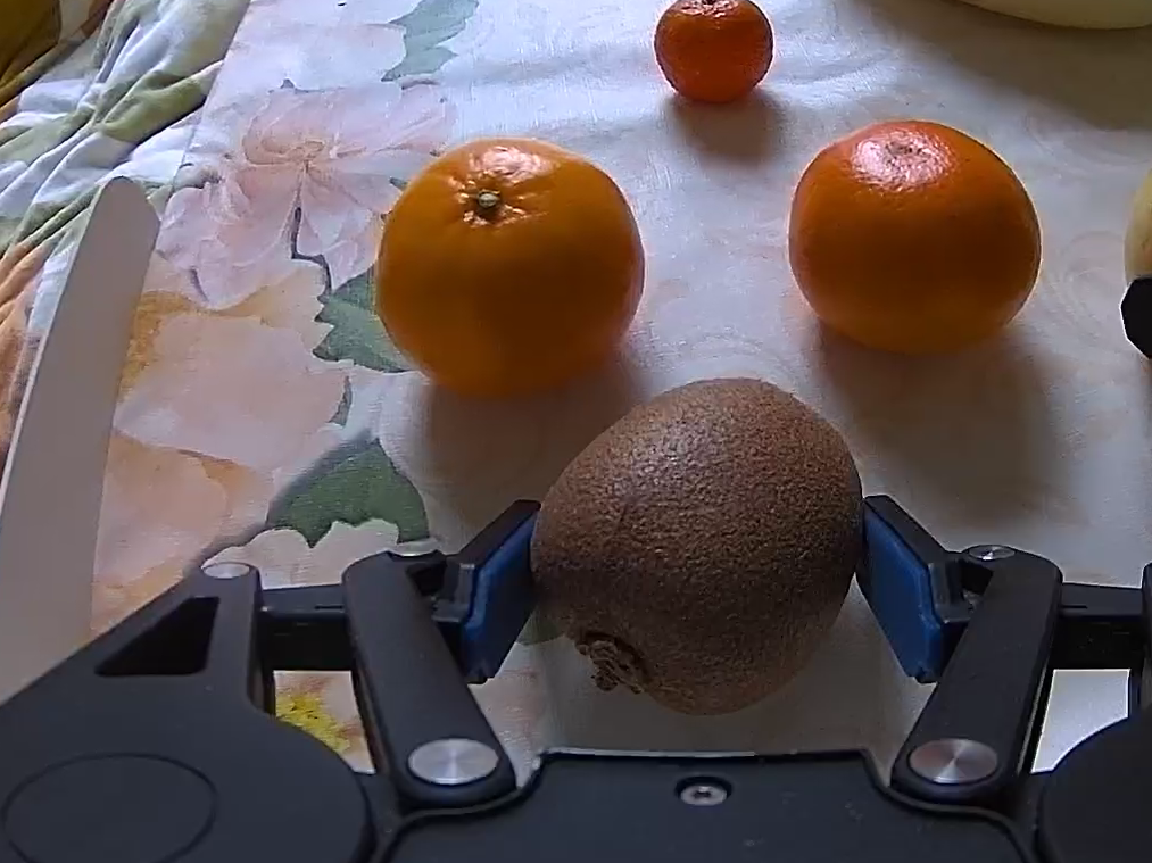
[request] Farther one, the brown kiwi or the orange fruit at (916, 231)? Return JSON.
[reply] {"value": "orange fruit"}
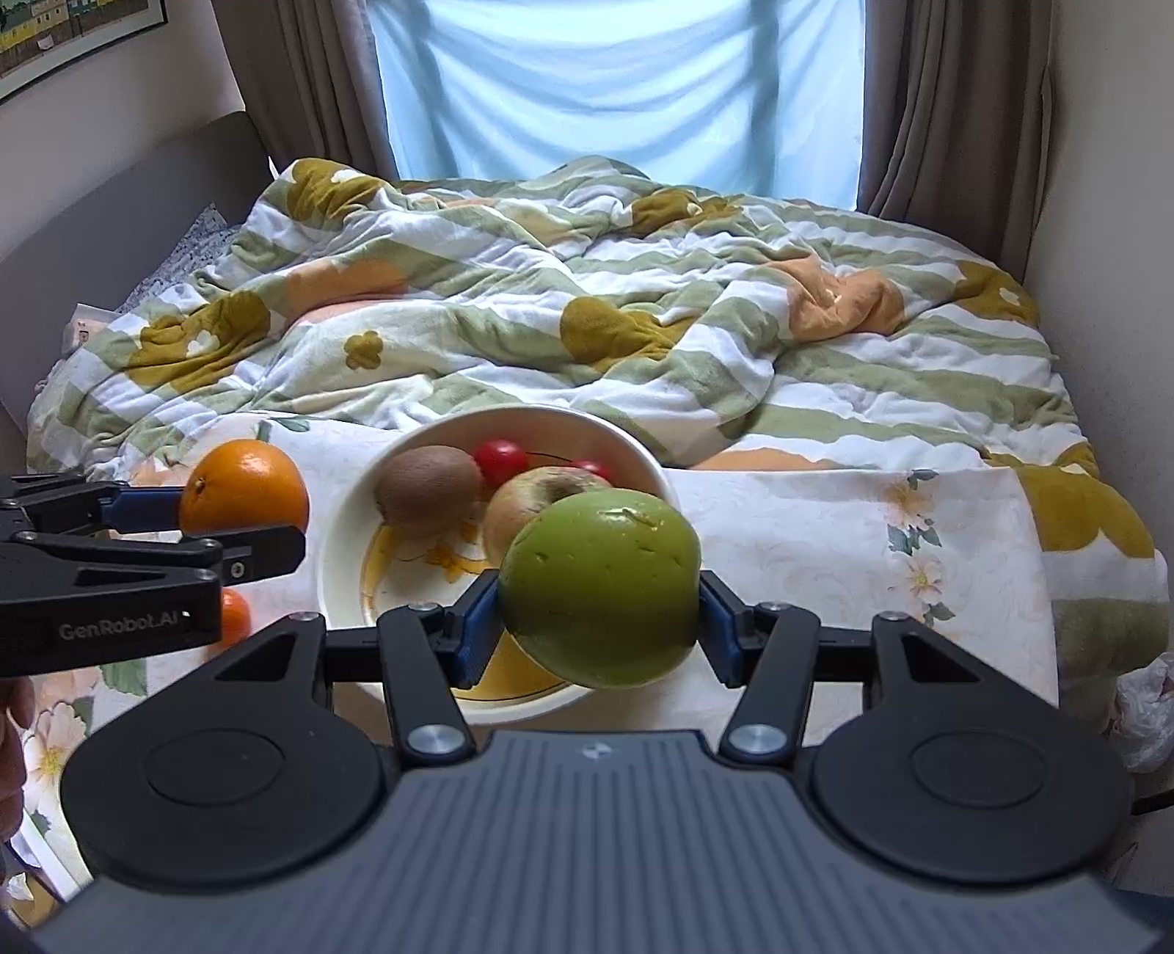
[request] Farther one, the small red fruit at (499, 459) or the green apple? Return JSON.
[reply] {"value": "small red fruit"}
